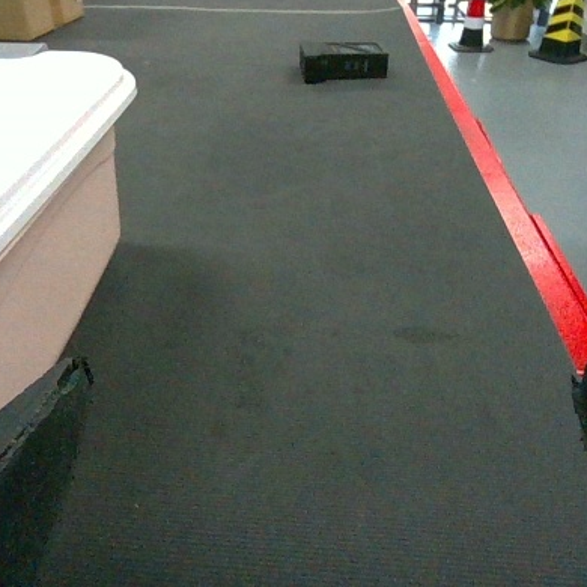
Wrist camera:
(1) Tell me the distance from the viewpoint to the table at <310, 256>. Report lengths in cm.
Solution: 52.8
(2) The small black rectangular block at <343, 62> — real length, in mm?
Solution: 148
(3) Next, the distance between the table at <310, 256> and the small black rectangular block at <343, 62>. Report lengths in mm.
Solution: 530
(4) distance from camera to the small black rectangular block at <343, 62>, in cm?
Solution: 95.9
